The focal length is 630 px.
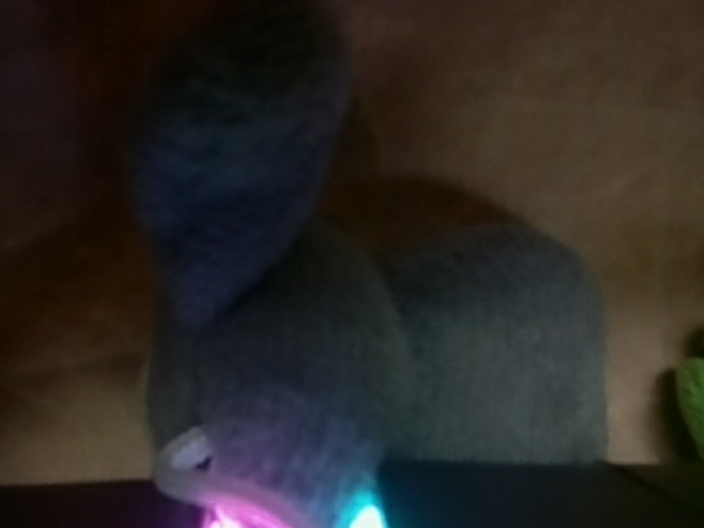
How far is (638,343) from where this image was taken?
0.325 feet

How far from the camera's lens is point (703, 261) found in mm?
101

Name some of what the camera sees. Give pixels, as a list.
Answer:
- gray animal (320,349)

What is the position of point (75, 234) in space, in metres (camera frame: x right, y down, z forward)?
(-0.036, -0.004, 0.080)

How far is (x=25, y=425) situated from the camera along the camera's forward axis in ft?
0.257

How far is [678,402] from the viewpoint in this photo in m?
0.096

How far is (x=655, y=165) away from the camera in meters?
0.096

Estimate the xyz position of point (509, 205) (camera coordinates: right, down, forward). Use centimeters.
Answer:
(2.3, -0.8, 9.4)

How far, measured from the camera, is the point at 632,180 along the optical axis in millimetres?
96

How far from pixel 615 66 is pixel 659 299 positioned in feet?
0.117

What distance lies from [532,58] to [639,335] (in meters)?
0.045

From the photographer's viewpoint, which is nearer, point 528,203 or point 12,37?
point 12,37

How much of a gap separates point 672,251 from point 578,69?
32mm

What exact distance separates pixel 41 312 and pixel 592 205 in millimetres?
80

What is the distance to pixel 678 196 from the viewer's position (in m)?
0.098

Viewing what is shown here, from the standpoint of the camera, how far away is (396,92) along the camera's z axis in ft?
0.279
